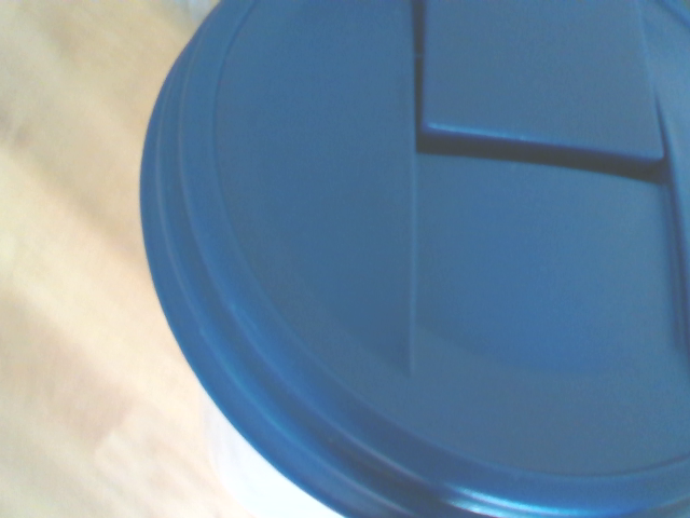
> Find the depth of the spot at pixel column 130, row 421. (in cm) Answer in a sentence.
The range from the camera to the spot at pixel column 130, row 421 is 41.5 centimetres.
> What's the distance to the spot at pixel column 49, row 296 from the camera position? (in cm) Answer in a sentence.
The spot at pixel column 49, row 296 has a depth from the camera of 39.3 centimetres.
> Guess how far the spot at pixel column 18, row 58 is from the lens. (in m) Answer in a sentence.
From the lens, the spot at pixel column 18, row 58 is about 0.367 metres away.
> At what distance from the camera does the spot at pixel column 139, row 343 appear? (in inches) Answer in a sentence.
Along the camera's viewing axis, the spot at pixel column 139, row 343 is 16.0 inches out.
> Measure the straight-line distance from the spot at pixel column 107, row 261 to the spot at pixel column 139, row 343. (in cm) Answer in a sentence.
The actual distance between the spot at pixel column 107, row 261 and the spot at pixel column 139, row 343 is close to 5.5 centimetres.
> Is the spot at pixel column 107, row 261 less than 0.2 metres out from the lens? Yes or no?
no
